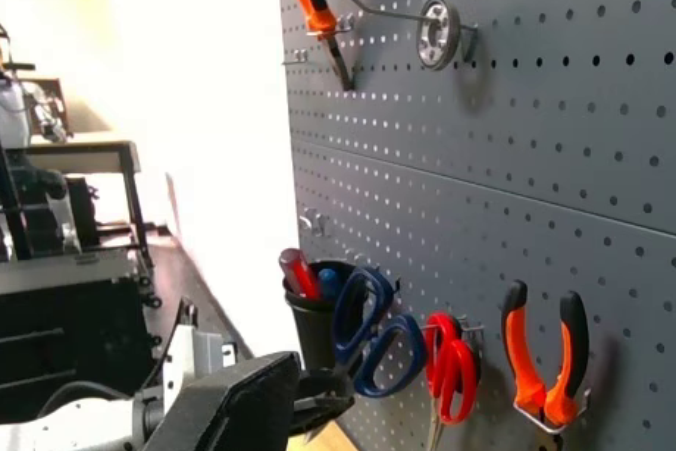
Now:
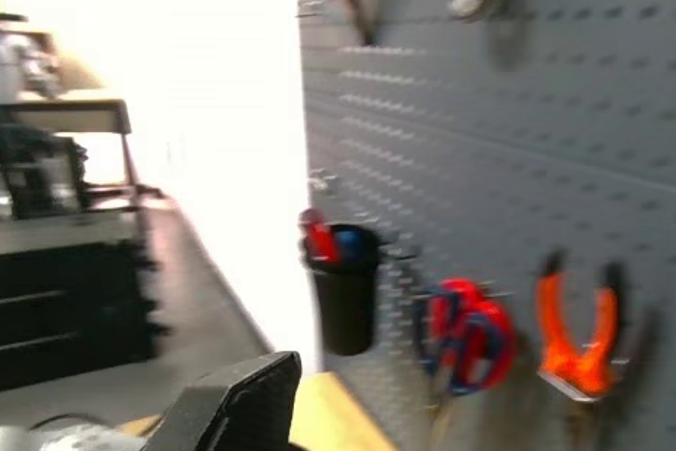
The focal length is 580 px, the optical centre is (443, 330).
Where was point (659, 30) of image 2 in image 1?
[605, 76]
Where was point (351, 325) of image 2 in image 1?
[334, 361]
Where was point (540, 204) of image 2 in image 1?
[507, 241]
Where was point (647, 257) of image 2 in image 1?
[606, 291]
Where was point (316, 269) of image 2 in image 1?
[299, 306]
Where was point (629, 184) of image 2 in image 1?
[587, 221]
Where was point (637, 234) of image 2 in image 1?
[596, 268]
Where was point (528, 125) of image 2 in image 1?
[494, 165]
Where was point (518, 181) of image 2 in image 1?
[487, 218]
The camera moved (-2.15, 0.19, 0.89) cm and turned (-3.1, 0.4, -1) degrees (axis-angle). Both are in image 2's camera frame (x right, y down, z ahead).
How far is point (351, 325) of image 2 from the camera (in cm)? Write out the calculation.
Match in image 1: (334, 361)
Lens distortion: small
Corrected for the turn = (334, 361) rotated by (3.1, -0.4, 1) degrees = (330, 328)
Disparity in x = 330 - 351 = -21 px
Pixels from centre = 330 - 443 = -113 px
Depth = (focal length * move right - pixels from centre * move ahead) / disparity = (580 * (-2.15) - (-113) * 0.89) / (-21) = (-1247 - (-100.57)) / (-21) = -1146.43 / (-21) = 54.6 cm
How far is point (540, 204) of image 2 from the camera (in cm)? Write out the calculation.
Match in image 1: (507, 241)
Lens distortion: small
Corrected for the turn = (507, 241) rotated by (3.1, -0.4, 1) degrees = (505, 210)
Disparity in x = 505 - 540 = -35 px
Pixels from centre = 505 - 443 = 62 px
Depth = (focal length * move right - pixels from centre * move ahead) / disparity = (580 * (-2.15) - 62 * 0.89) / (-35) = (-1247 - 55.18) / (-35) = -1302.18 / (-35) = 37.2 cm
